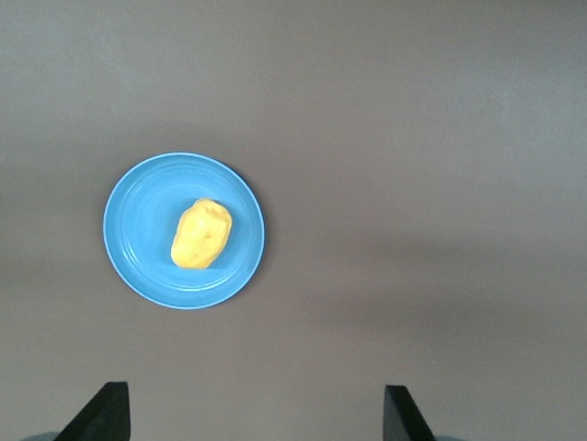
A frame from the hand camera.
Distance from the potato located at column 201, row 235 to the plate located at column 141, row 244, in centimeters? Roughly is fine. 10
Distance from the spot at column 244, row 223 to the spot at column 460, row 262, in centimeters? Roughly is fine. 29
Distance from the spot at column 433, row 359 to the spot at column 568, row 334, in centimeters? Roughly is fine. 19
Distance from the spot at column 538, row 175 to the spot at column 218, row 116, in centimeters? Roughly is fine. 41
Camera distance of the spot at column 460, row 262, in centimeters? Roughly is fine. 57
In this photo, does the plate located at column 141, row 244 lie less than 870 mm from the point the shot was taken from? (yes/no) Yes.
